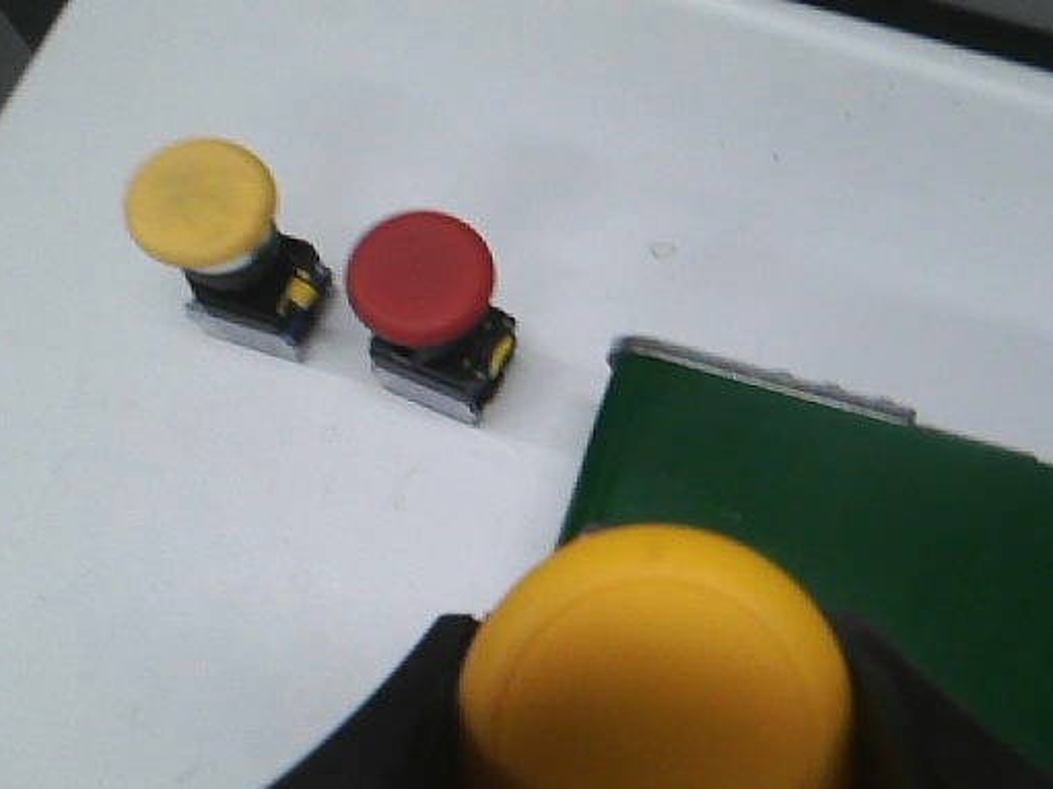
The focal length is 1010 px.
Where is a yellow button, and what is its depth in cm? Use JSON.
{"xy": [200, 200], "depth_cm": 26.1}
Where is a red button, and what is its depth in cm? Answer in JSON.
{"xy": [421, 272], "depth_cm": 25.9}
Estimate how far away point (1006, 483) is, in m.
0.259
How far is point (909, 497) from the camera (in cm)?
25.6
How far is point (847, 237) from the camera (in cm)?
35.4
